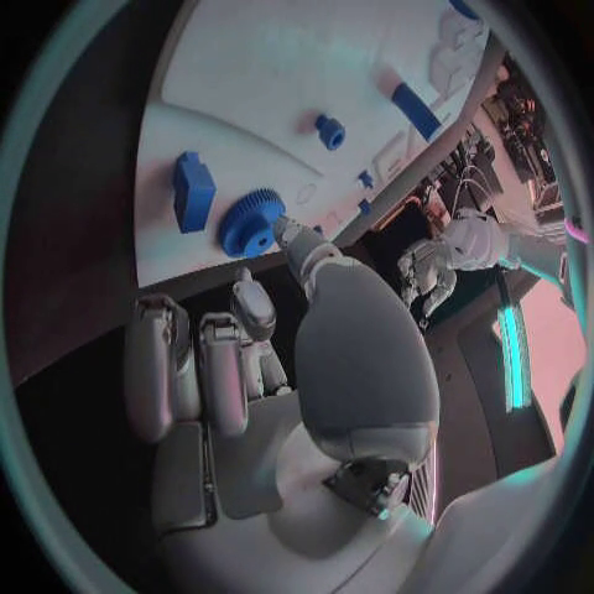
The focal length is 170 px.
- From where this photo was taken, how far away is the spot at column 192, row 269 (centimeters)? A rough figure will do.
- 14 cm
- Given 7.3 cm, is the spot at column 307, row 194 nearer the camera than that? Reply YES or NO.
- NO
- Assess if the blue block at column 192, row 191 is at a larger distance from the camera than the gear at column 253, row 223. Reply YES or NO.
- NO
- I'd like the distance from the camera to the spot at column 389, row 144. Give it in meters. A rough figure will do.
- 0.15 m
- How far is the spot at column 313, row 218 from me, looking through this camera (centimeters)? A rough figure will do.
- 23 cm
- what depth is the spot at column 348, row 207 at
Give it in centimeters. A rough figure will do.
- 27 cm
